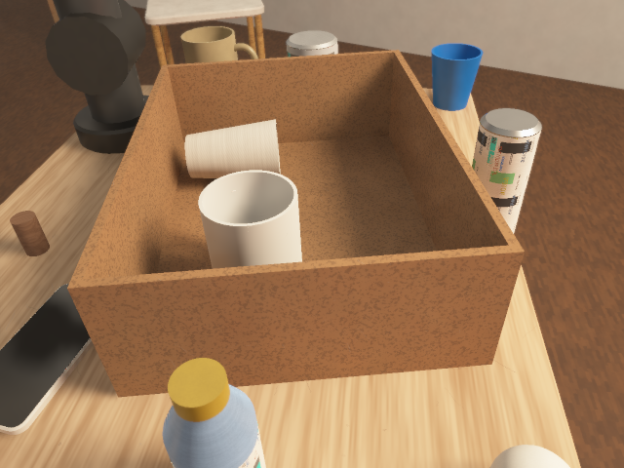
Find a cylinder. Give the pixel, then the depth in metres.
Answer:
(29,233), 0.527 metres

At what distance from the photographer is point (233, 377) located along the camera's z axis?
399 mm

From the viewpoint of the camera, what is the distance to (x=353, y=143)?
0.705m

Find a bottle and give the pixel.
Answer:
[210,420]

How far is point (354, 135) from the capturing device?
0.714m

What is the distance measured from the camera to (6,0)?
13.248ft

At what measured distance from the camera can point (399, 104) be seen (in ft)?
2.100

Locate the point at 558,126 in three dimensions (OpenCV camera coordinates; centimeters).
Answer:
(98.6, -43.1, 204.7)

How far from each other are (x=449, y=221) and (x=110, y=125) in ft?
1.605

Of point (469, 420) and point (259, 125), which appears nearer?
point (469, 420)

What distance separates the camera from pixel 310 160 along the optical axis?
0.674m

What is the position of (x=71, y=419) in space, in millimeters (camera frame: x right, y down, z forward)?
(-183, 142, 389)

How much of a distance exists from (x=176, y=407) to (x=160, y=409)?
15.4 centimetres

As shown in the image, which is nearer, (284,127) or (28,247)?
(28,247)

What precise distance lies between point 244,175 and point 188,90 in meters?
0.258

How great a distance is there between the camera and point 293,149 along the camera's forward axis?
698mm

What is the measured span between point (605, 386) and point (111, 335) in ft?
3.643

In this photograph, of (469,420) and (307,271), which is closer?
(307,271)

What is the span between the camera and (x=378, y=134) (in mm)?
716
